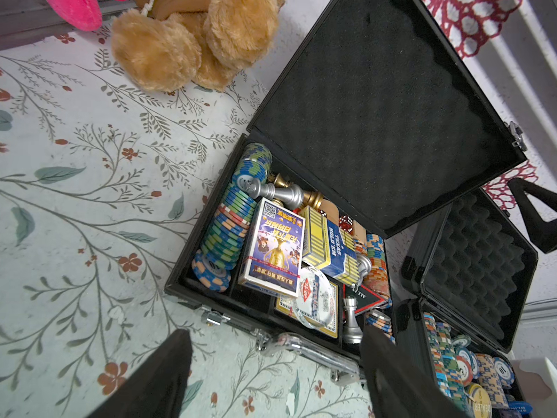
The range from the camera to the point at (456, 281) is 390 millimeters.
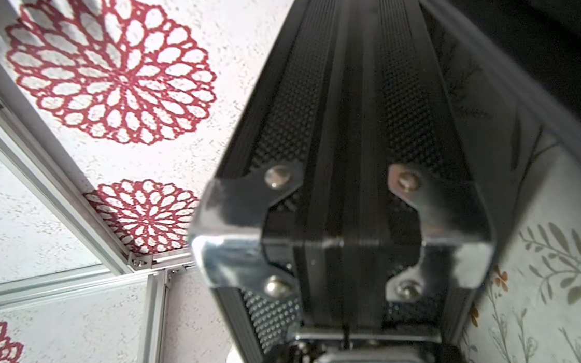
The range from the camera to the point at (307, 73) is 123 millimeters.
